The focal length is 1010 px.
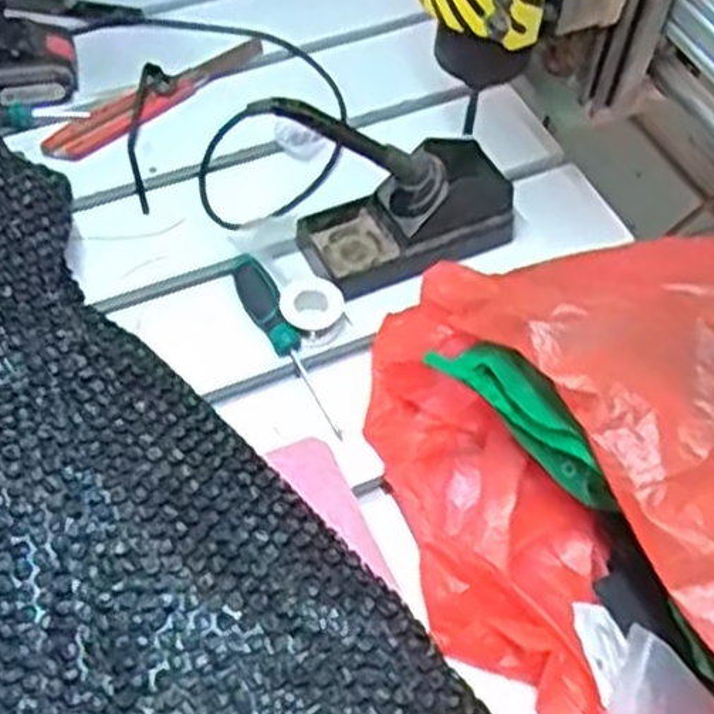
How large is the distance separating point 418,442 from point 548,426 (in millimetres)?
103

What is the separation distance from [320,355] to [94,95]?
310 millimetres

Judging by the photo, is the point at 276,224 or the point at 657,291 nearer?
the point at 657,291

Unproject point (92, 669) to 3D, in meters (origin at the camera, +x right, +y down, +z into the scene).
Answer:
(-0.132, 0.156, 0.510)

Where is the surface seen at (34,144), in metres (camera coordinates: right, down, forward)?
(-0.261, -0.173, 0.805)

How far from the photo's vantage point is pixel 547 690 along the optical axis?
551 millimetres

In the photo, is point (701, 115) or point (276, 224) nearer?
point (701, 115)

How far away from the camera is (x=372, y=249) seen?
753mm

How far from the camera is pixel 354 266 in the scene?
29.44 inches

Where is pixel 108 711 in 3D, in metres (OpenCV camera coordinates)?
(-0.121, 0.173, 0.500)

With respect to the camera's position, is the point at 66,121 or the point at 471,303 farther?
the point at 66,121

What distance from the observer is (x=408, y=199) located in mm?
718

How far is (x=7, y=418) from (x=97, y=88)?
1.208ft

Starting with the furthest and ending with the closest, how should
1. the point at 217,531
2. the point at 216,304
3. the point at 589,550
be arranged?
the point at 216,304 > the point at 589,550 > the point at 217,531

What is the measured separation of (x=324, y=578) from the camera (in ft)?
1.81

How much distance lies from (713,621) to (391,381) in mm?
250

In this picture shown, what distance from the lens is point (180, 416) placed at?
0.61 m

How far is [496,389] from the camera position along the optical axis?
584 mm

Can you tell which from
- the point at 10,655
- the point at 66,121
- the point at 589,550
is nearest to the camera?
the point at 10,655

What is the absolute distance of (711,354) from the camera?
0.53 metres

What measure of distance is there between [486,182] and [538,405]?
219mm

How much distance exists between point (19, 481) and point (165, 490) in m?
0.08

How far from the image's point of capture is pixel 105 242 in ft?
2.50
